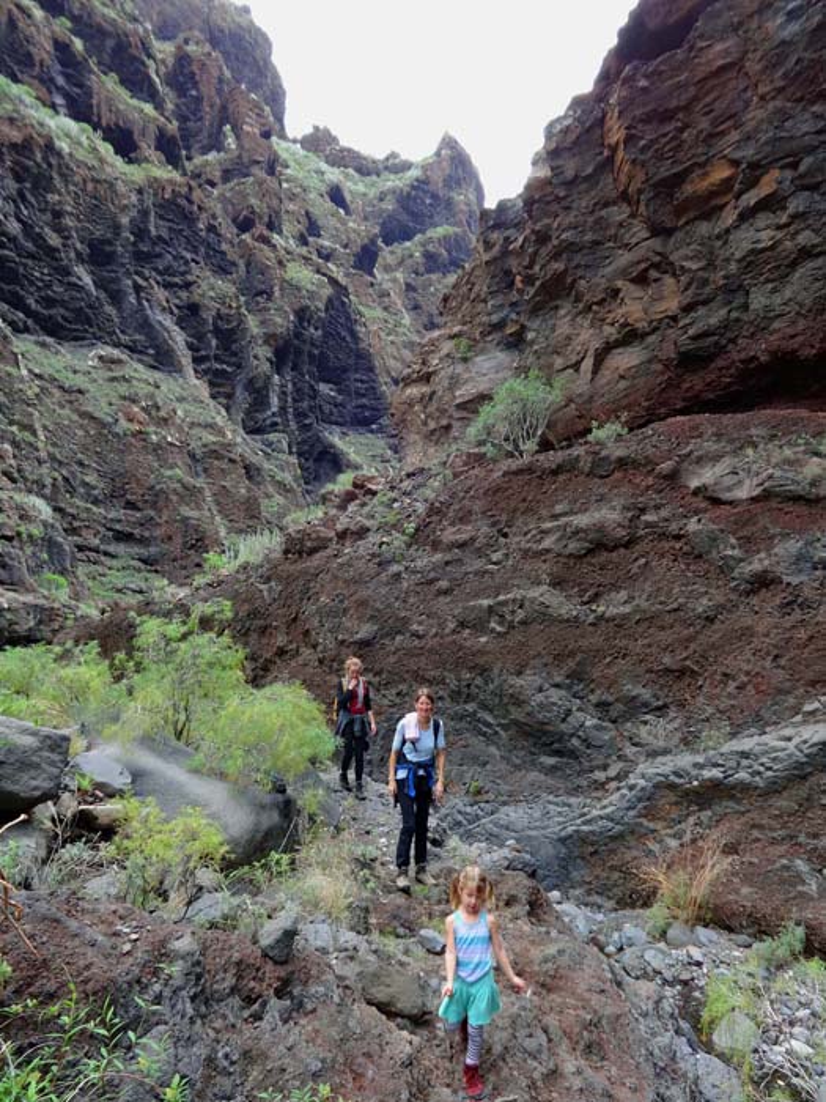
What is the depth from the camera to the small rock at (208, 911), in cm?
355.7
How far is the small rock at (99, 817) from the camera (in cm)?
418.0
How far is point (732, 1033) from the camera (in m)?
4.031
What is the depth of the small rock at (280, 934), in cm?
322.7
